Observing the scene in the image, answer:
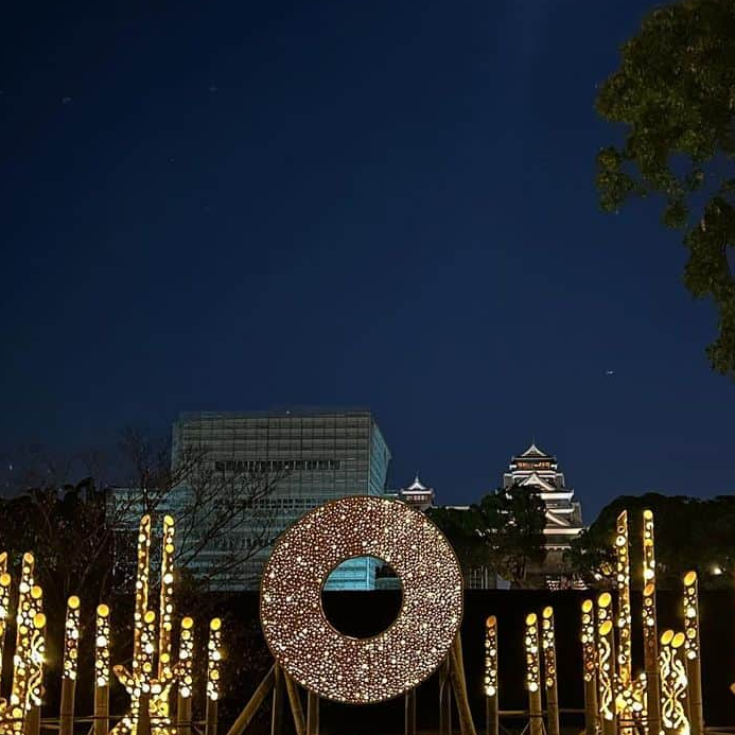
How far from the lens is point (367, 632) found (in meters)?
10.5

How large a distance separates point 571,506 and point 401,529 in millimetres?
33563

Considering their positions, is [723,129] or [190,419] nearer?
[723,129]

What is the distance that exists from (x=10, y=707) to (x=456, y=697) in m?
2.07

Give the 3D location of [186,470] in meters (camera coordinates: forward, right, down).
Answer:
(10.97, -1.75, 1.00)

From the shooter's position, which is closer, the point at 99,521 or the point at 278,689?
the point at 278,689

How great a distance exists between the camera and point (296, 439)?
32676 millimetres

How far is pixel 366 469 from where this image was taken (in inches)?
1295

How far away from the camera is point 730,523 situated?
53.8 feet

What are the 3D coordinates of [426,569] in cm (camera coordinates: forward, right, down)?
(529, 28, 96)

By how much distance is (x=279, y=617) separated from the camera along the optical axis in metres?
5.30

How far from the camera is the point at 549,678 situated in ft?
16.6

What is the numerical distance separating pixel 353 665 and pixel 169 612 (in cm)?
104

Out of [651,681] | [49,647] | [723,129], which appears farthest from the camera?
[49,647]

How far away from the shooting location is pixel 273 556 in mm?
5383

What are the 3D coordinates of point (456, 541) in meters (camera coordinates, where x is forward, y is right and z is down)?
(24.02, 1.92, 3.76)

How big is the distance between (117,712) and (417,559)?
5.12m

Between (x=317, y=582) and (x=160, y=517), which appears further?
(x=160, y=517)

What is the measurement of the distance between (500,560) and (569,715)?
1475 centimetres

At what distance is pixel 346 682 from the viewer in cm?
524

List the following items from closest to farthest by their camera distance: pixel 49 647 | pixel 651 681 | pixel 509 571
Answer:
pixel 651 681, pixel 49 647, pixel 509 571

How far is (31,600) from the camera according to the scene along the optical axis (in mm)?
5261

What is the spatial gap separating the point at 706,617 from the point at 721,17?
5687 millimetres
